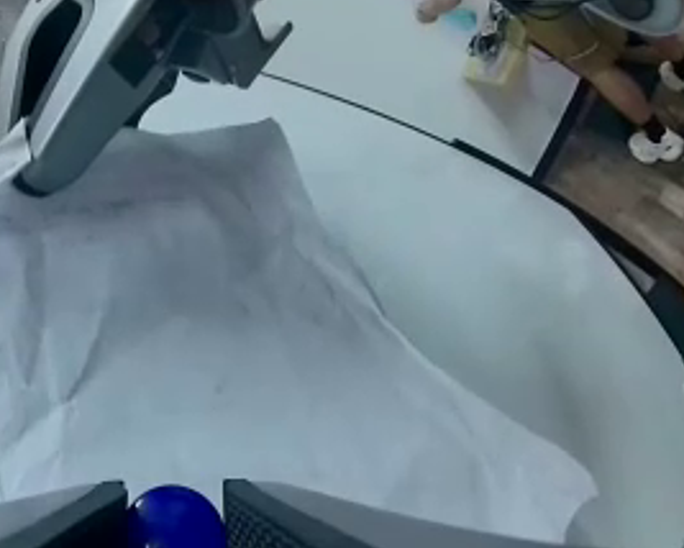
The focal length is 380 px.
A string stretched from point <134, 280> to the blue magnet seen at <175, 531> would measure 103 mm.
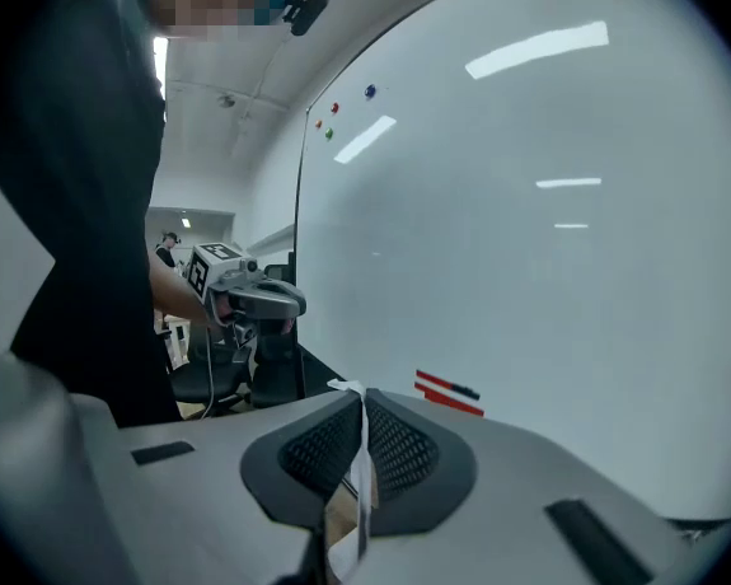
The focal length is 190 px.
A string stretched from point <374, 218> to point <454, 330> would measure 224 mm.
